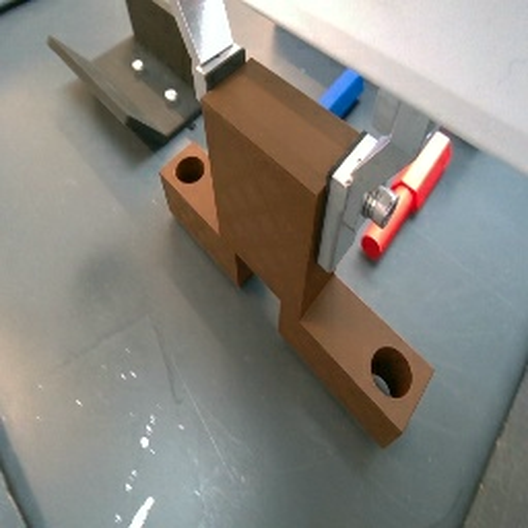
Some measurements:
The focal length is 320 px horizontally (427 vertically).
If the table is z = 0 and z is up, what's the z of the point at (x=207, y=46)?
11.3 cm.
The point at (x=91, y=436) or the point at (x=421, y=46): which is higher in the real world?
The point at (x=421, y=46).
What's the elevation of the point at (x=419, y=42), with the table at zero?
14.8 cm.
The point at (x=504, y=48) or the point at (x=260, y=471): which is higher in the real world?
The point at (x=504, y=48).
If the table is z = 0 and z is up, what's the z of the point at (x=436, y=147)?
2.0 cm.
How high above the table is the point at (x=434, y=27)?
15.0 cm.
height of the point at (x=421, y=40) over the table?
14.8 cm.
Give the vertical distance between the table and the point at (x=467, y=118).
14.2 cm.
